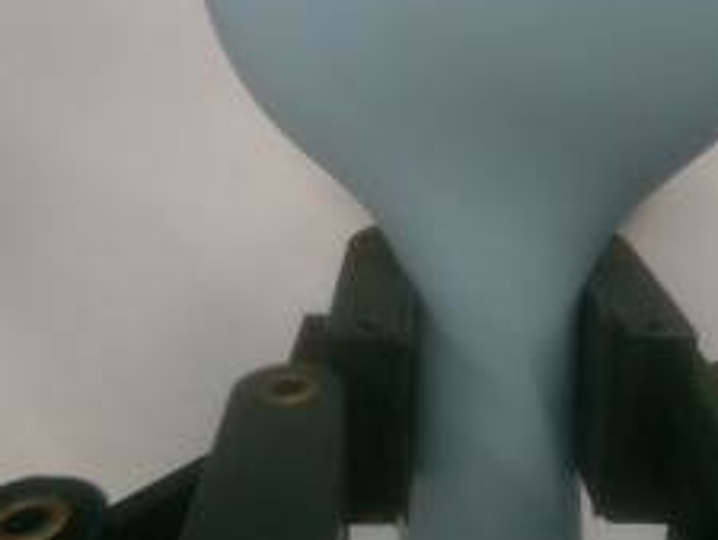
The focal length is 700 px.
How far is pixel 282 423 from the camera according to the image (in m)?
0.065

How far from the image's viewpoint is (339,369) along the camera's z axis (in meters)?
0.075

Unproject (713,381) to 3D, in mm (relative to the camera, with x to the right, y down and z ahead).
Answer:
(36, 11, 69)

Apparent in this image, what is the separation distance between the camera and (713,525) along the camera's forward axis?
64mm

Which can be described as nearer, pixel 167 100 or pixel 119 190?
pixel 119 190

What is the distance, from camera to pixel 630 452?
74mm

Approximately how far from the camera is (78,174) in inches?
11.47

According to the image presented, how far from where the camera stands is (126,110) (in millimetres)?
315

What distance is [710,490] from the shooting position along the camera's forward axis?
6.3 cm

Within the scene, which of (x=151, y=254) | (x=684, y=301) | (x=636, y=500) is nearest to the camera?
(x=636, y=500)

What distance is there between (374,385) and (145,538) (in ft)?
0.084

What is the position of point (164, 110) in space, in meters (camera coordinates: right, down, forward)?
(-0.086, -0.071, 0.313)

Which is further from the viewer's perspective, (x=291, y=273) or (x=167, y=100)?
(x=167, y=100)

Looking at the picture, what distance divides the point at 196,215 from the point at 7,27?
17.4 centimetres

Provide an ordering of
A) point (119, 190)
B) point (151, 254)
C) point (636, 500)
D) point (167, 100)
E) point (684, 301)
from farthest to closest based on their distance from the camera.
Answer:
point (167, 100), point (119, 190), point (151, 254), point (684, 301), point (636, 500)

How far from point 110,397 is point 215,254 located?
0.062 metres

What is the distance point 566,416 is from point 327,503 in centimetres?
3.8

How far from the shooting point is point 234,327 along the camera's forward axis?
0.241 m

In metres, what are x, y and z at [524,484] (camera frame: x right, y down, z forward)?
(0.019, 0.024, 0.079)

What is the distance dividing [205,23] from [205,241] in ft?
0.472

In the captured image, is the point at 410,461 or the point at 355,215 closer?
the point at 410,461

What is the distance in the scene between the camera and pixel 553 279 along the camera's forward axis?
0.259 ft
